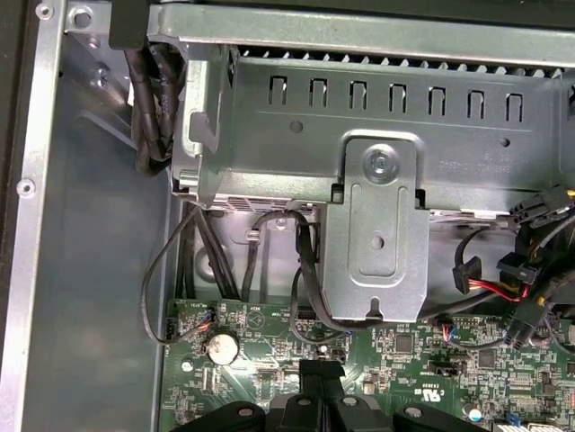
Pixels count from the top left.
foreground pick, the point at (x=384, y=49) vs the point at (x=264, y=336):
the point at (x=384, y=49)
depth to the point at (x=411, y=265):
16.3 cm
the point at (x=446, y=362) depth value:
24.2 cm
